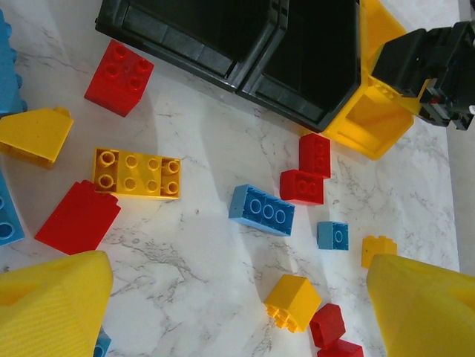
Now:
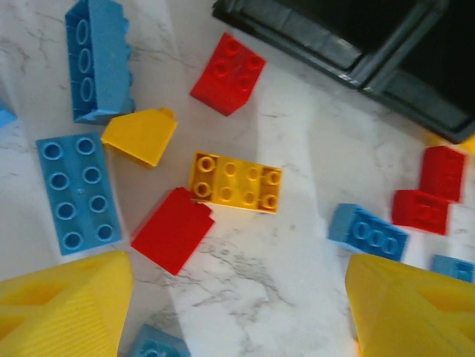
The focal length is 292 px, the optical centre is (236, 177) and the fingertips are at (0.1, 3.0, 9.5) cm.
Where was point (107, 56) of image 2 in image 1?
out of view
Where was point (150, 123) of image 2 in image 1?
[44, 121]
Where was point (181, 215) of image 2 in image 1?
[86, 205]
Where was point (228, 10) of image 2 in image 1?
[111, 24]
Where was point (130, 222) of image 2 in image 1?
[32, 219]
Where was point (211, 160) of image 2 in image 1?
[111, 154]
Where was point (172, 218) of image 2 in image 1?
[76, 209]
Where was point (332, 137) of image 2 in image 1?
[222, 131]
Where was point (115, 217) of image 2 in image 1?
[14, 215]
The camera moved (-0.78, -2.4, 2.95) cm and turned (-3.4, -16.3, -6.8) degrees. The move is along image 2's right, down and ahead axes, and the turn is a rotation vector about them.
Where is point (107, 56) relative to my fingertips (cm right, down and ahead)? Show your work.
Same point in image 1: out of view, so can't triangulate
Depth ≈ 15.4 cm
Right of the camera = (x - centre x) * depth / focal length = (107 - 236) * 15.4 / 292 = -6.8 cm
Down from the camera = (y - centre y) * depth / focal length = (56 - 177) * 15.4 / 292 = -6.4 cm
Offset = (right, down, depth) - fingertips = (-6.8, -6.4, 15.4) - (0.1, 3.0, 9.5) = (-6.9, -9.4, 5.9) cm
If I closed now, would that point be between the fingertips? no
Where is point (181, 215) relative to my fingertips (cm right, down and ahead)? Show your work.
Same point in image 1: (86, 205)
Lens distortion: small
With the camera's turn undone = (86, 205) rotated by (3.4, 16.3, 6.8) degrees = (179, 174)
Shift in y = 174 - 215 = -41 px
Pixels from centre = 174 - 177 = -3 px
Depth = (focal length * move down - pixels from centre * move ahead) / shift = (292 * (-2.4) - (-3) * 2.95) / (-41) = (-700.8 - (-8.85)) / (-41) = -691.95 / (-41) = 16.9 cm
Right of the camera = (x - centre x) * depth / focal length = (181 - 236) * 16.9 / 292 = -3.2 cm
Down from the camera = (y - centre y) * depth / focal length = (215 - 177) * 16.9 / 292 = 2.2 cm
Offset = (right, down, depth) - fingertips = (-3.2, 2.2, 16.9) - (0.1, 3.0, 9.5) = (-3.3, -0.8, 7.4) cm
If I closed now, would that point be between the fingertips? no
